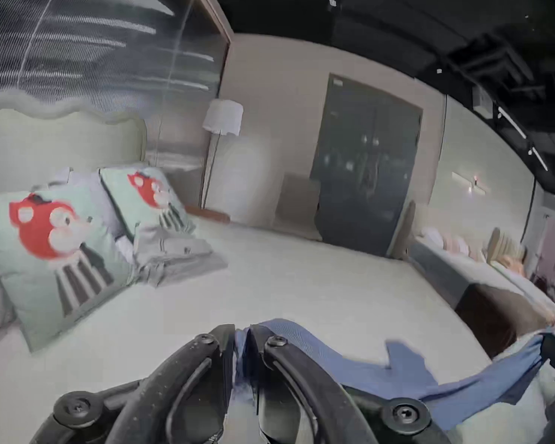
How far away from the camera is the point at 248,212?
282.8 centimetres

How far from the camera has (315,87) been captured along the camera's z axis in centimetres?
241.2

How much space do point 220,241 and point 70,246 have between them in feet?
2.26

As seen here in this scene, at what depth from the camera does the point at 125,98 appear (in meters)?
0.92

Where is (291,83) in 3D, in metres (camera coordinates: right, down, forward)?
(0.230, -1.788, 2.403)

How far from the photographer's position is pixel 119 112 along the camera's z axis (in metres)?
0.89

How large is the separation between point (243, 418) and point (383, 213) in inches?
120.03

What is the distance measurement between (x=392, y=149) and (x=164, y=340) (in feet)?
10.31

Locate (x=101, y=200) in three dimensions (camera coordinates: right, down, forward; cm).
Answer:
(-68.9, -10.2, 64.3)

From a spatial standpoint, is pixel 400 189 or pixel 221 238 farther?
pixel 400 189

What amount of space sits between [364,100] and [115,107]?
2.77 m

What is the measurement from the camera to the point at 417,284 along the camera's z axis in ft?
3.42

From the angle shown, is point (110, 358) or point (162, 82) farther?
point (162, 82)

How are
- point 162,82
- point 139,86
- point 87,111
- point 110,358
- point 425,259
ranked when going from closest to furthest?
point 110,358
point 87,111
point 139,86
point 162,82
point 425,259

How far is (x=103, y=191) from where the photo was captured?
656 mm

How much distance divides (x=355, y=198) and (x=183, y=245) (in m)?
2.49

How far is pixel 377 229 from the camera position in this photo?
2.89m

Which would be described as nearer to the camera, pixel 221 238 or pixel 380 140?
pixel 221 238

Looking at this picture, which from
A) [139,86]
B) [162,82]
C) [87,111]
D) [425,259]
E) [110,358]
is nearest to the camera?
[110,358]

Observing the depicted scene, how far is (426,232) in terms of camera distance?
2.48 m

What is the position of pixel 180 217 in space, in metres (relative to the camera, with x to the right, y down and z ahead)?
(-0.463, -0.025, 0.952)

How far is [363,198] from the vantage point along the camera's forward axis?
2784mm

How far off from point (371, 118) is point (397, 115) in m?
0.43
